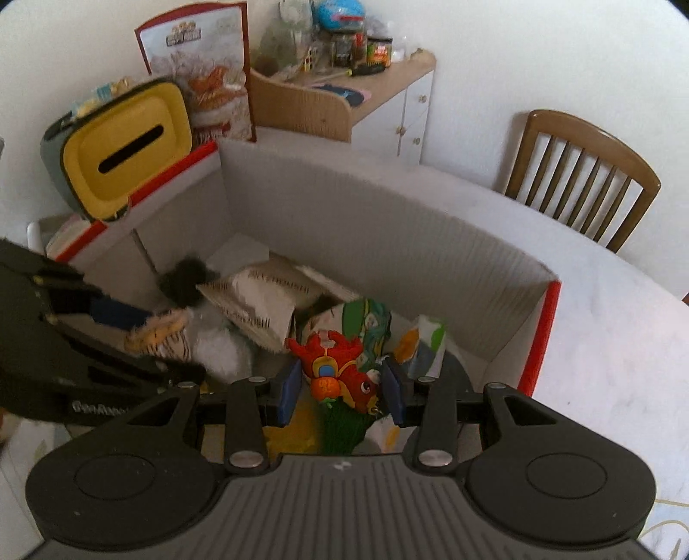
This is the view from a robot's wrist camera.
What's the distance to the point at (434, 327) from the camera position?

196 mm

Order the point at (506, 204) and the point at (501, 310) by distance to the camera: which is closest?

The point at (501, 310)

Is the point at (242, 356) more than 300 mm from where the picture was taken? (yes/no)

No

